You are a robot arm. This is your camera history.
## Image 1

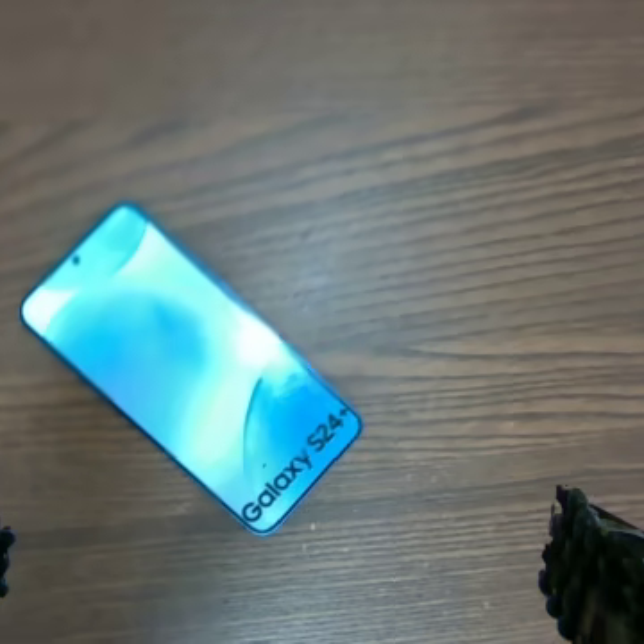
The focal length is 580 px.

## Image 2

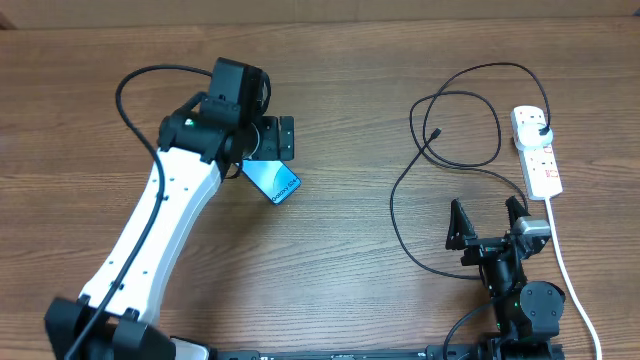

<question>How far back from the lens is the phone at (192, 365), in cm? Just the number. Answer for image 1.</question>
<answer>27.0</answer>
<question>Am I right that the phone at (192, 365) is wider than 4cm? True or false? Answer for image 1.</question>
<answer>True</answer>
